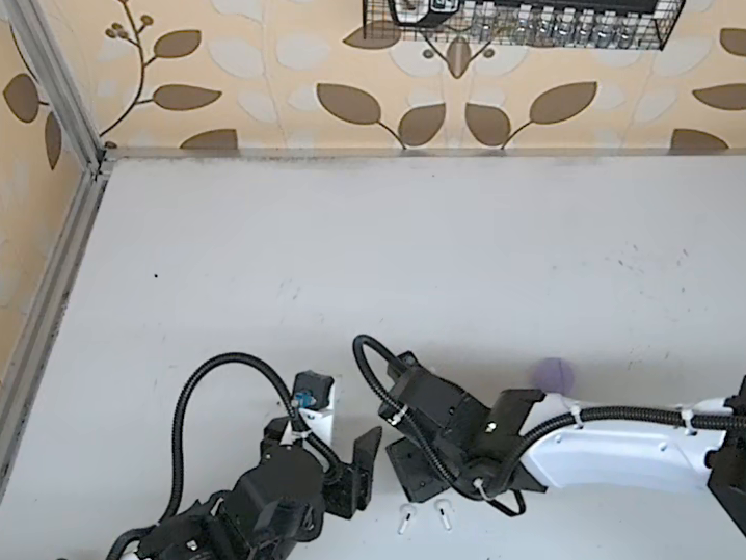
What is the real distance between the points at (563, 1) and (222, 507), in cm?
62.0
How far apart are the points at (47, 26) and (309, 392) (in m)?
0.721
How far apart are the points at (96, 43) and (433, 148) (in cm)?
53.4
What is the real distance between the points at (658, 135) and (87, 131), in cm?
91.2
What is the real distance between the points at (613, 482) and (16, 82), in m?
0.945
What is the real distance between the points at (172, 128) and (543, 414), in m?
0.838
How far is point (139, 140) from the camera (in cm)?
125.3
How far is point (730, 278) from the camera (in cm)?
107.0
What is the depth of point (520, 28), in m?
0.888
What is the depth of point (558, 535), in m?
0.847
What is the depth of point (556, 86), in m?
1.163
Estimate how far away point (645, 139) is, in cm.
123.3
